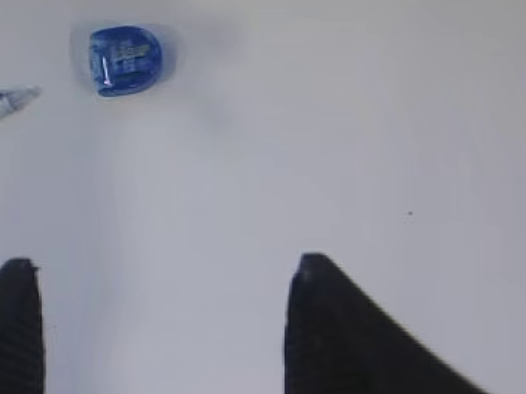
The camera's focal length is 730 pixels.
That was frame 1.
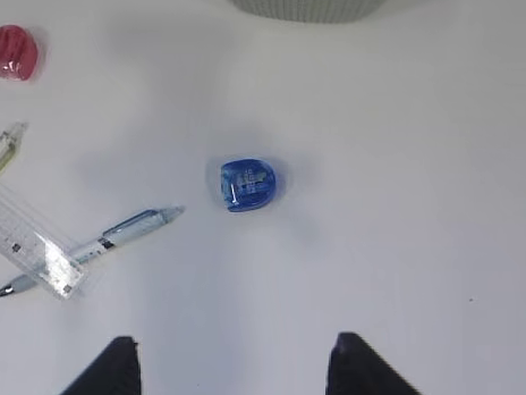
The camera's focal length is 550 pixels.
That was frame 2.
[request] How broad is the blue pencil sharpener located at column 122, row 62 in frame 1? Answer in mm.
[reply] 43 millimetres.
